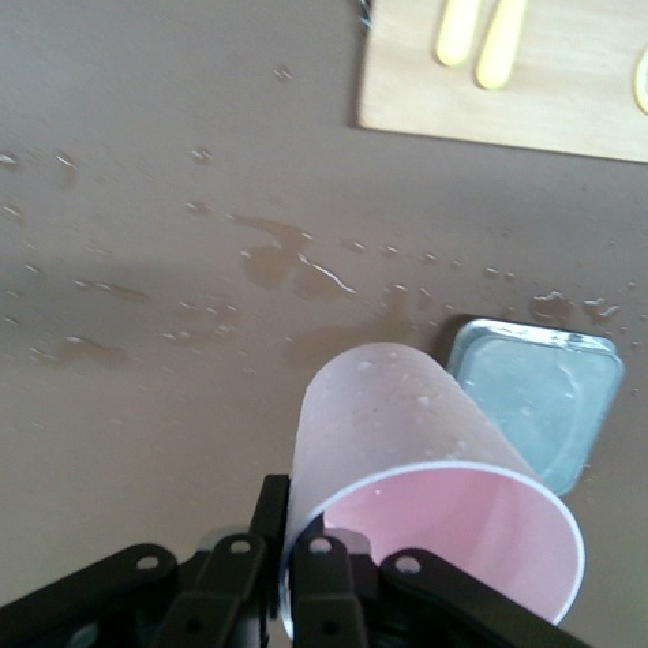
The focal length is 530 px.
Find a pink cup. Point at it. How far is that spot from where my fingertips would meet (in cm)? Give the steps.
Where the fingertips would meet: pixel (293, 526), depth ≈ 16.4 cm
Pink cup: pixel (401, 464), depth ≈ 11.6 cm
Forward = object depth - fingertip depth = 11.6 - 16.4 = -4.8 cm
Right of the fingertips ≈ 2.7 cm
Down from the fingertips ≈ -3.2 cm
Total distance = √(forward² + right² + down²) = √((-4.8)² + 2.7² + (-3.2)²) = 6.4 cm
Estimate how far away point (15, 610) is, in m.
0.094
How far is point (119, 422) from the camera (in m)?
0.437
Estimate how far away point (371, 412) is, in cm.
14.3
